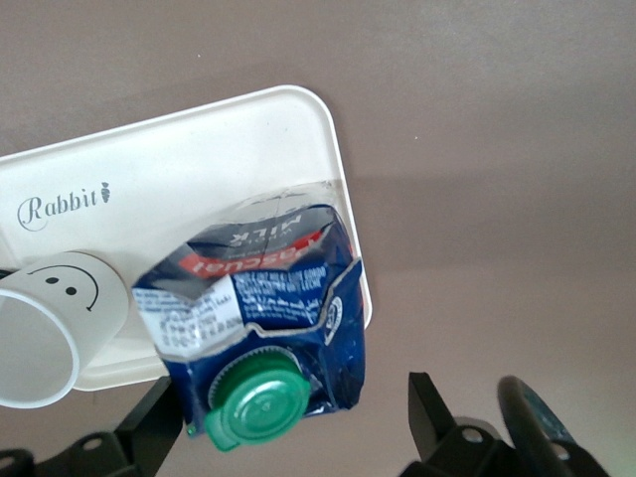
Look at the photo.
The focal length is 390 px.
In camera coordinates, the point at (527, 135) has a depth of 12 in.
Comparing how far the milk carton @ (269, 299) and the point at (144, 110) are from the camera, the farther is the point at (144, 110).
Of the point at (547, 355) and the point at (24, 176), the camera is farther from the point at (547, 355).
